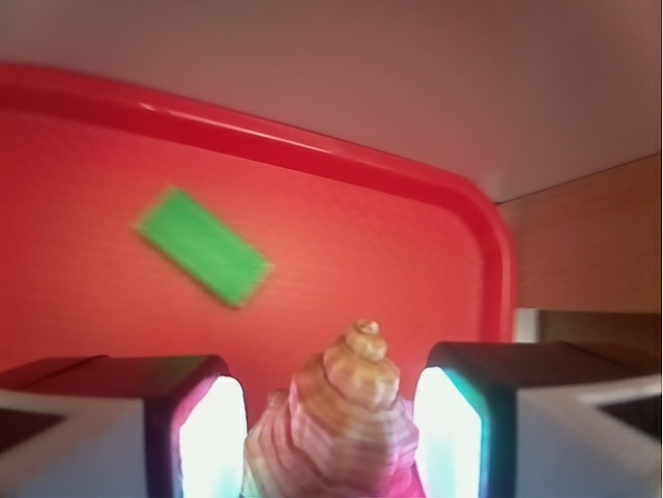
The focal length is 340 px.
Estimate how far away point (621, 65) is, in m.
0.123
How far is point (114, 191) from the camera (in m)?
0.167
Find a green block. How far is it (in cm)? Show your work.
Pixel: (180, 227)
Endpoints: (155, 207), (255, 289)
Span in pixels = √((255 − 155)² + (289 − 207)²) = 129 px
Real span ≈ 6.2 cm
Depth = focal length × real span / span in pixels = 340 × 6.2 / 129 = 16.3 cm
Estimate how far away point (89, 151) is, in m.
0.165
